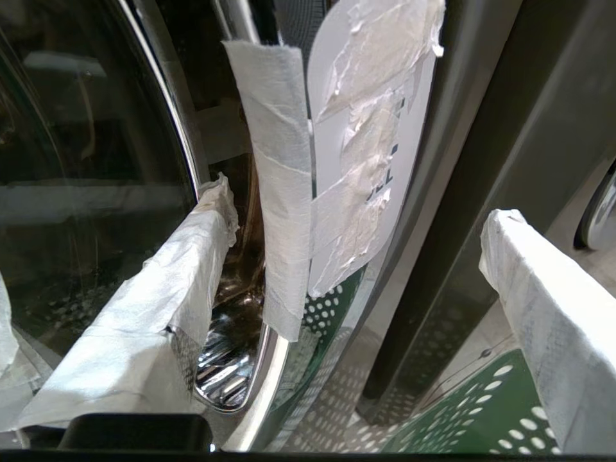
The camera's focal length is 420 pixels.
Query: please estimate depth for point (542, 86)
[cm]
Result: Estimated at 17.4 centimeters.
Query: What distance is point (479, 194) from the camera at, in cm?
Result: 21.8 centimeters.
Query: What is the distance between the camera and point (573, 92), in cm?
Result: Around 18.0 centimeters.
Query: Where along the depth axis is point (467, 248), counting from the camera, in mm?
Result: Approximately 249 millimeters.
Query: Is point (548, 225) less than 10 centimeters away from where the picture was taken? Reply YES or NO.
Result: NO
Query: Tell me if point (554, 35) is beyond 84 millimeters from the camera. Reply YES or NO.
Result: YES
